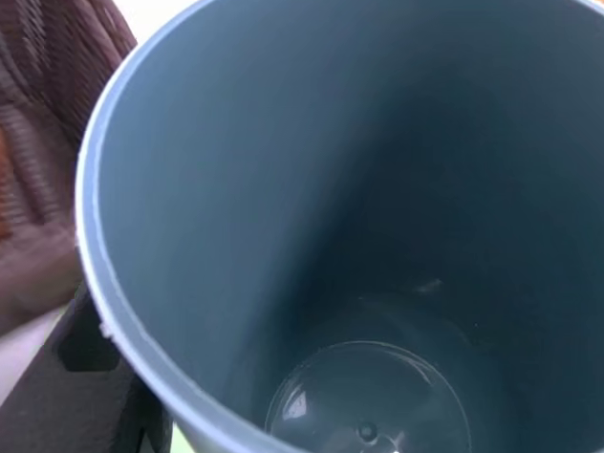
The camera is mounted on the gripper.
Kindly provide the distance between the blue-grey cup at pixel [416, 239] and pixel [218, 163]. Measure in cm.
5.6 cm

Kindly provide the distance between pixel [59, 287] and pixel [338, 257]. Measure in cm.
15.3 cm

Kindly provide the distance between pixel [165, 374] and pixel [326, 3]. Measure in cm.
6.4 cm

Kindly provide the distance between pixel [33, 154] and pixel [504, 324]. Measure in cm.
29.7 cm

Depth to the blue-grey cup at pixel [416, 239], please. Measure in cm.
14.2 cm

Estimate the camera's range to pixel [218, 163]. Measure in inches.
4.2 in

